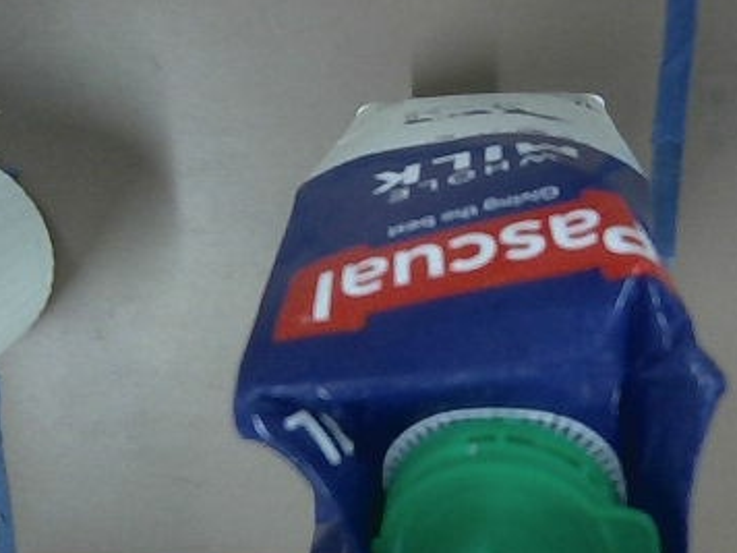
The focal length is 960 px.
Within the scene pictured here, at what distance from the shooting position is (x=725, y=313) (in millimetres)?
332

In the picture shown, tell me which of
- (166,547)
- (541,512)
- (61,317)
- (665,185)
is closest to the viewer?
(541,512)

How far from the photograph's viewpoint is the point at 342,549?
15.1 centimetres

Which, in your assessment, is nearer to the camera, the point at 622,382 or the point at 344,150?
the point at 622,382

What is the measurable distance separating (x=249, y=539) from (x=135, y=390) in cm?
7.3

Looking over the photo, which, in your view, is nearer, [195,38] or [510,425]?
[510,425]

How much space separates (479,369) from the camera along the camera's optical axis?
11.8cm

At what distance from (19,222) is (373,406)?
243 millimetres

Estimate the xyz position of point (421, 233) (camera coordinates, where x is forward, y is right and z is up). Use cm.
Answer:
(14.3, 0.8, 0.7)

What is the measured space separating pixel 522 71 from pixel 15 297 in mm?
182

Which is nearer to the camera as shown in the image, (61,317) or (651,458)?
(651,458)

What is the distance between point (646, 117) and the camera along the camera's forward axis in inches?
12.39

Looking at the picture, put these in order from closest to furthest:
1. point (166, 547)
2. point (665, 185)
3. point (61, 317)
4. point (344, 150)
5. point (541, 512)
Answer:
point (541, 512)
point (344, 150)
point (665, 185)
point (61, 317)
point (166, 547)

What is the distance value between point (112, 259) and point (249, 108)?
2.96 inches

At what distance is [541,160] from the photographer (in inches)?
6.18

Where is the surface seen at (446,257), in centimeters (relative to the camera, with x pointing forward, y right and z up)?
(13.6, 1.1, 0.3)

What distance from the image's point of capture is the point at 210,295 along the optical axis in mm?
349

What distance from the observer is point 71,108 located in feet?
1.097

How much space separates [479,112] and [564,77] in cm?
11.7

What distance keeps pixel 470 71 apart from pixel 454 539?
0.738 feet

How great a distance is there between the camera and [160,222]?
1.125 ft

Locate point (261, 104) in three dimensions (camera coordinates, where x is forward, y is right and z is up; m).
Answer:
(0.327, -0.036, 0.059)

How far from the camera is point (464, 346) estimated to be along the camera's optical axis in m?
0.120
